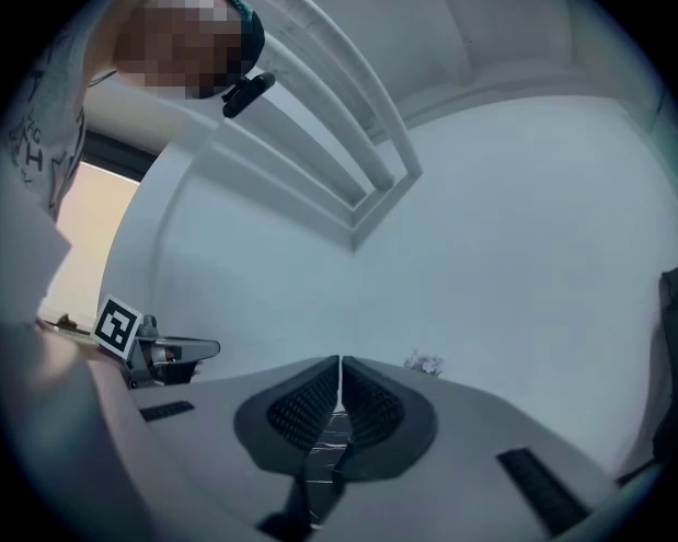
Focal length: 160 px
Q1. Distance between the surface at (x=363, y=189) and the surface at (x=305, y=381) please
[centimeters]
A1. Roughly 118.3 centimeters.

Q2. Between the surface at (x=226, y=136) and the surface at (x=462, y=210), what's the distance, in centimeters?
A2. Straight line: 111.1 centimeters.

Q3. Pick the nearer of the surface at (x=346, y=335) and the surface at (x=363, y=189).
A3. the surface at (x=346, y=335)

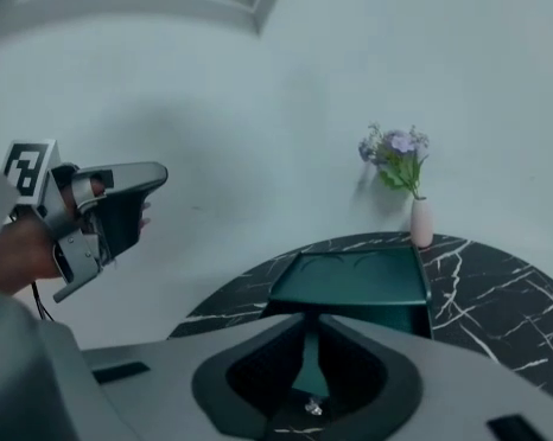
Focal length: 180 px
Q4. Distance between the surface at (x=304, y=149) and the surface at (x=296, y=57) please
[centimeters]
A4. Roughly 33.8 centimeters.

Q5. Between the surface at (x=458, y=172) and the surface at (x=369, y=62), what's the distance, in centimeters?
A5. Straight line: 38.0 centimeters.

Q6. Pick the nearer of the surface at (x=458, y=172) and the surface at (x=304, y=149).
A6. the surface at (x=458, y=172)

